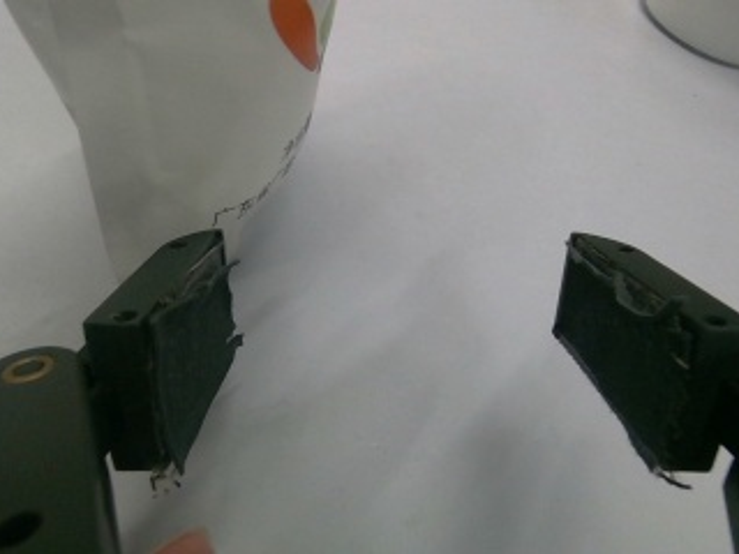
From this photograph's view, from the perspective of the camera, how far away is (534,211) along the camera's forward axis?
0.16 meters

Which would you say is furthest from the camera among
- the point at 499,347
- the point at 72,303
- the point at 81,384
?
the point at 499,347

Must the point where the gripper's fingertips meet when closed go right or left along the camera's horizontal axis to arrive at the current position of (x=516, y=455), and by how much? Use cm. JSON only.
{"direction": "right", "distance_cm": 3.0}

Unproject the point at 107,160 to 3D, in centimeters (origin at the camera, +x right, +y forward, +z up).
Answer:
(-4.6, 8.7, 2.0)

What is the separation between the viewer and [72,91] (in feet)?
0.25

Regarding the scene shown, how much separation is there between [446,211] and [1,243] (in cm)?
11.6

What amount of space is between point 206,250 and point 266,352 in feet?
0.12

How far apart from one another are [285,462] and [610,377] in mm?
64

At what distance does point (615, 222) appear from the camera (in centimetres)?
16.9

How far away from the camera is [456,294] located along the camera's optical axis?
0.448ft

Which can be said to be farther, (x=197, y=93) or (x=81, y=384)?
(x=197, y=93)

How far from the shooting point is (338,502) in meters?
0.10

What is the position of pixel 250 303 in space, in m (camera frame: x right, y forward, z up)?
(-0.029, 0.120, -0.006)

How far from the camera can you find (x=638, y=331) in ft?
0.26

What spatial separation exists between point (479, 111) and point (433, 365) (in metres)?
0.11

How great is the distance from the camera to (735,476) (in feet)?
0.23

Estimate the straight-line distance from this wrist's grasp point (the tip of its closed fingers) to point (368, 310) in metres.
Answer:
0.02

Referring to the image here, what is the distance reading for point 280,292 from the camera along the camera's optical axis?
0.12 m

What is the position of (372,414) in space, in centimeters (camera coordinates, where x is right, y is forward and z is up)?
(0.1, 11.2, -3.1)

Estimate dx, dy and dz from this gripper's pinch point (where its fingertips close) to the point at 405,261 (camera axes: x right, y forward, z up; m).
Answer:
(0.007, 0.030, 0.000)

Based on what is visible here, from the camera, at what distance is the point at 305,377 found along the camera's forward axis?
0.11 metres

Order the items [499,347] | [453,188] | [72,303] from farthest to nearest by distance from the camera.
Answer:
[453,188]
[499,347]
[72,303]

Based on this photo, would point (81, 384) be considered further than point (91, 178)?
No

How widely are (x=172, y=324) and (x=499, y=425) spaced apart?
81 millimetres

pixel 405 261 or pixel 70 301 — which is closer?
pixel 70 301

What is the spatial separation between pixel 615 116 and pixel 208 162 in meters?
0.18

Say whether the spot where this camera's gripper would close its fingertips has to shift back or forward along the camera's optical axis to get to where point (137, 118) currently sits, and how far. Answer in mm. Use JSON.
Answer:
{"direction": "back", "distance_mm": 24}
